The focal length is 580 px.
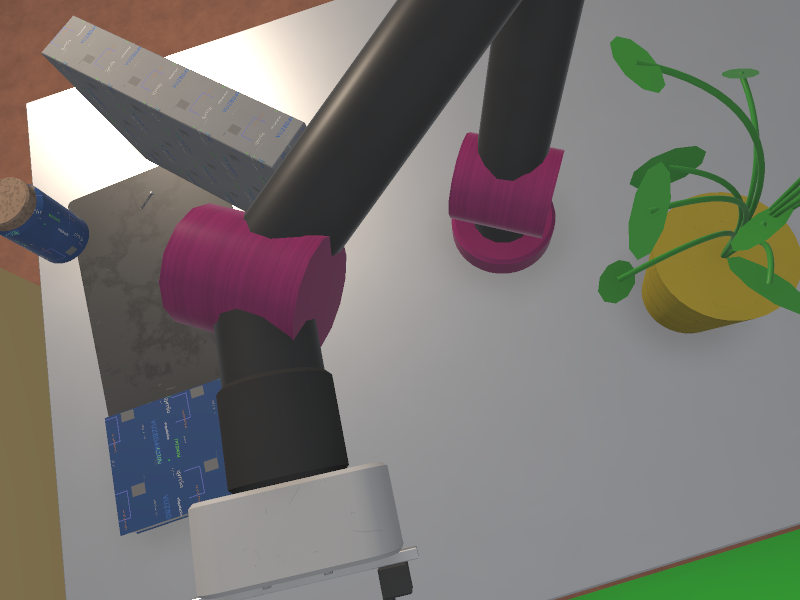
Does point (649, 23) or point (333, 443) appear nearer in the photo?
point (333, 443)

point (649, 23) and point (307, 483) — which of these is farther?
point (649, 23)

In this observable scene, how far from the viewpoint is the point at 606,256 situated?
24.81 inches

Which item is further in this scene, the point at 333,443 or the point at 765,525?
the point at 765,525

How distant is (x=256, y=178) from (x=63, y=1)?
6.041 ft

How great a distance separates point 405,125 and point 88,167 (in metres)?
0.571

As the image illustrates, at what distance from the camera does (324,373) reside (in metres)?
0.355

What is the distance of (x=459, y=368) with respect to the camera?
612 mm

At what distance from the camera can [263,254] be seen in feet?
1.142

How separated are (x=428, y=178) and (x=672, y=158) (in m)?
0.331

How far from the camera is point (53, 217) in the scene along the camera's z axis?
65.2 cm

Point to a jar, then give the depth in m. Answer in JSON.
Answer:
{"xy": [40, 222], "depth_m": 0.637}

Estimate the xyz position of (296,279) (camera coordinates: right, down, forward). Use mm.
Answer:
(-61, -12, 340)

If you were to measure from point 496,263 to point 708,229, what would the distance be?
0.650 feet

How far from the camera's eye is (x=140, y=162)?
747mm

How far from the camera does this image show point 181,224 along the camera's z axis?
36.3 cm

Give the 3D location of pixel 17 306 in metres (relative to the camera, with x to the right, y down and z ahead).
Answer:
(-0.772, 0.013, 1.172)

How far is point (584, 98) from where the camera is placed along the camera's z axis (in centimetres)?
69.5
